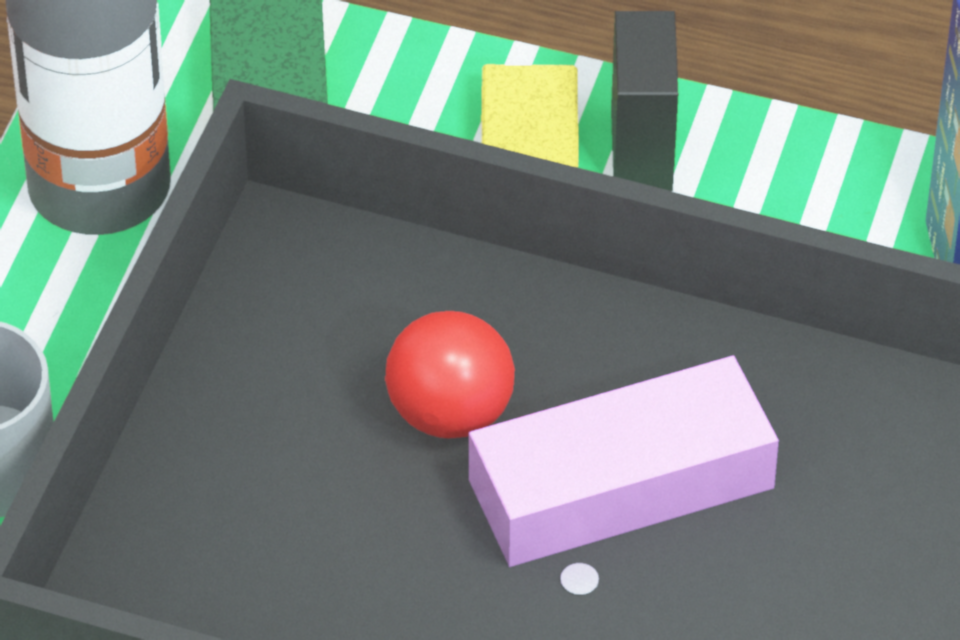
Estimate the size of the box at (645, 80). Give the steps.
Physical size ≈ 10.5 cm
Endpoints: (645, 11), (645, 183)
Size in the image = 183 - 11 = 172 px
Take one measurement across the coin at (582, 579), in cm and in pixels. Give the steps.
Physical size ≈ 2.1 cm
Endpoints: (561, 579), (598, 579)
Size in the image = 598 - 561 = 37 px
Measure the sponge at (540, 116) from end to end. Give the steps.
Physical size ≈ 5.8 cm
Endpoints: (482, 116), (577, 116)
Size in the image = 577 - 482 = 95 px
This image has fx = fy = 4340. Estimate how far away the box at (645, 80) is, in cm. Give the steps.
Distance = focal length · physical size / size in the image = 4340 · 10.5 / 172 = 264.9 cm
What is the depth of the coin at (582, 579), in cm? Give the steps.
Distance = focal length · physical size / size in the image = 4340 · 2.1 / 37 = 246.3 cm
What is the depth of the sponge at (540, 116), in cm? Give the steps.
Distance = focal length · physical size / size in the image = 4340 · 5.8 / 95 = 265.0 cm
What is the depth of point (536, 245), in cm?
260.1
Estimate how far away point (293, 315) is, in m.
2.577
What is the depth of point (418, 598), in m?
2.445
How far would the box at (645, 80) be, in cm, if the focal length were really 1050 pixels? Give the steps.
Distance = focal length · physical size / size in the image = 1050 · 10.5 / 172 = 64.1 cm
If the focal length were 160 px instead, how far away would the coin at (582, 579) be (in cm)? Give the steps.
Distance = focal length · physical size / size in the image = 160 · 2.1 / 37 = 9.1 cm
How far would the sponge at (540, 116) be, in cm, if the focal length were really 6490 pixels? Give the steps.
Distance = focal length · physical size / size in the image = 6490 · 5.8 / 95 = 396.2 cm
